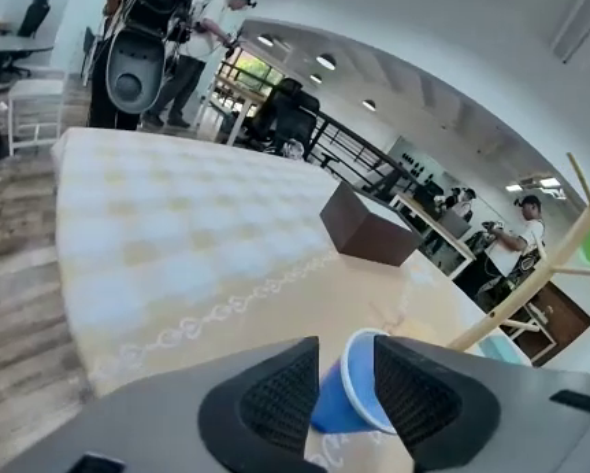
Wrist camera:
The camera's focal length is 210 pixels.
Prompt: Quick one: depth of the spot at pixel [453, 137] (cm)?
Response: 342.0

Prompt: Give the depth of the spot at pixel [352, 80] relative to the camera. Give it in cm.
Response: 421.1

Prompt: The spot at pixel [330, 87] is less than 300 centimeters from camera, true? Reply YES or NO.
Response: NO

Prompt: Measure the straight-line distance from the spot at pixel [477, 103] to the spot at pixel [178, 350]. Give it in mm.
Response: 3322

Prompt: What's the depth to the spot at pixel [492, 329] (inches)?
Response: 6.9

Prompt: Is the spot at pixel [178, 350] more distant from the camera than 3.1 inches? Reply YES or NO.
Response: YES

